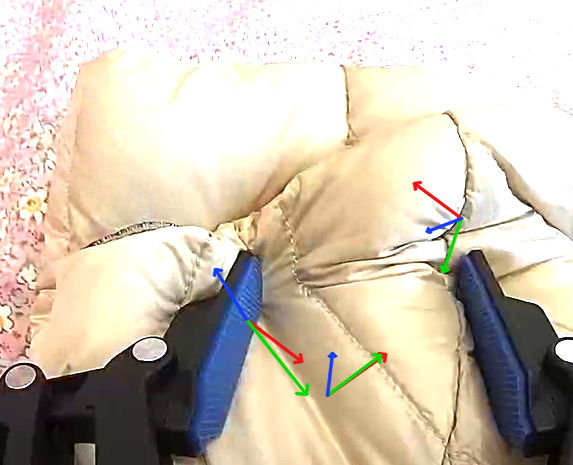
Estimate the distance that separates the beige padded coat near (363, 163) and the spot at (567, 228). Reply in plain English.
That's roughly 7.2cm.

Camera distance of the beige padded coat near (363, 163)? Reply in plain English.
11.2cm.

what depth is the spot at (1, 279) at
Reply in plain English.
Somewhere near 11.9cm.

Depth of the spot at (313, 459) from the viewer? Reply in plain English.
It's roughly 8.5cm from the lens.

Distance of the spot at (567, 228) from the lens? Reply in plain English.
Roughly 12.5cm.

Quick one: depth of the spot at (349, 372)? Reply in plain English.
Depth: 9.5cm.

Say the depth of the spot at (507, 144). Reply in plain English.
It's about 11.5cm away.

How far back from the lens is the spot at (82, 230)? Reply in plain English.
It's roughly 11.1cm from the lens.

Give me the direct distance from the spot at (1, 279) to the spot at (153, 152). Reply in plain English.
About 6.4cm apart.

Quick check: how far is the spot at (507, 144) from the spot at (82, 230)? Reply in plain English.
Approximately 11.7cm.

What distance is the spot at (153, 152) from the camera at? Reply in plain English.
11.1cm or so.

